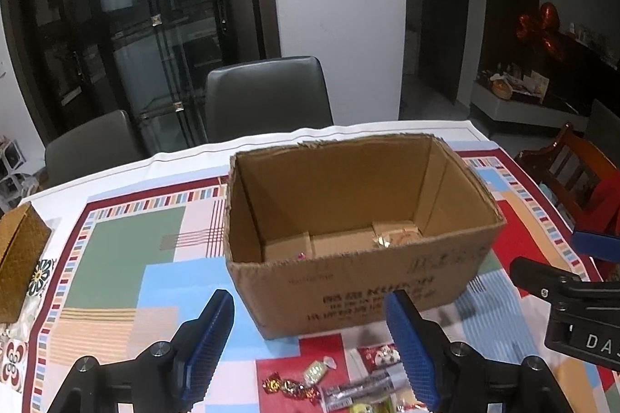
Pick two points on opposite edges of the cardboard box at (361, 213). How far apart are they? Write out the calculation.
Real size ≈ 19.3 cm
Opposite edges: (351, 140), (376, 320)
Size in the image = √((376 - 351)² + (320 - 140)²) = 182 px
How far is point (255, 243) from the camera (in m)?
0.335
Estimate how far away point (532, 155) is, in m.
0.602
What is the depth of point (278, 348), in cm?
28.2
